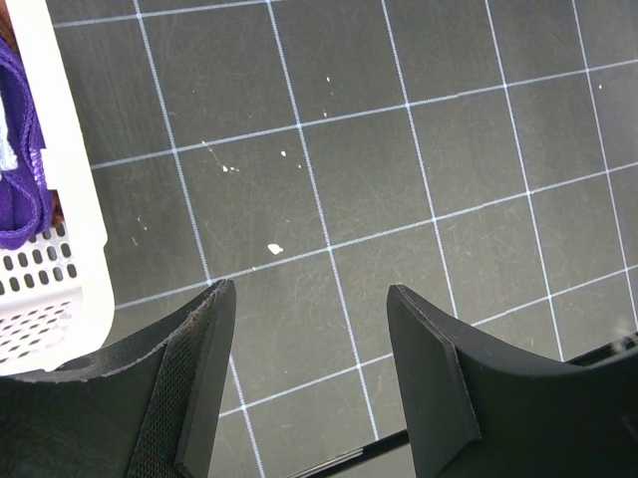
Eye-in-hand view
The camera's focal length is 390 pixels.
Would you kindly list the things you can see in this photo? I can see a dark mat with a pale grid, part of a white perforated basket with purple fabric-like material in it, and two black gripper fingers.
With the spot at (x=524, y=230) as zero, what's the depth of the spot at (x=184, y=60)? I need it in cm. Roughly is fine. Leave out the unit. -8
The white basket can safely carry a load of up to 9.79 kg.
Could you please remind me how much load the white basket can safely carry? The white basket can safely carry up to 9.79 kg.
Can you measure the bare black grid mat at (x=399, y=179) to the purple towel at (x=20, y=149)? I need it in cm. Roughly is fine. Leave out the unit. 28
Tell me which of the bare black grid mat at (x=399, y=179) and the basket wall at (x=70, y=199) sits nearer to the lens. basket wall
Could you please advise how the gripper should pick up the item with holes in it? Grip it gently by its rim and lift it slowly and level so that nothing inside spills out.
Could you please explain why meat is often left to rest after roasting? Resting lets the juices settle back through the meat, so less is lost when it is carved.
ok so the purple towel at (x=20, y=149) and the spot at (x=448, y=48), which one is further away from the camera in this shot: spot at (x=448, y=48)
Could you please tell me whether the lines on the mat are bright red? No, they are whitish.
